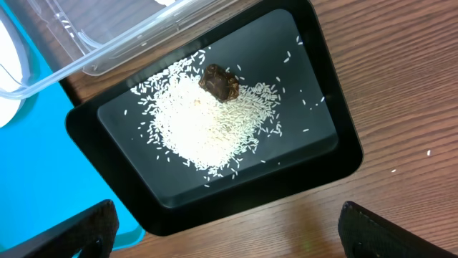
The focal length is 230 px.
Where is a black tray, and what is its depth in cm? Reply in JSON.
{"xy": [164, 196], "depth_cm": 32.1}
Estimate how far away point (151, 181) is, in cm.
31.4
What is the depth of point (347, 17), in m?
0.218
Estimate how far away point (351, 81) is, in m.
0.241
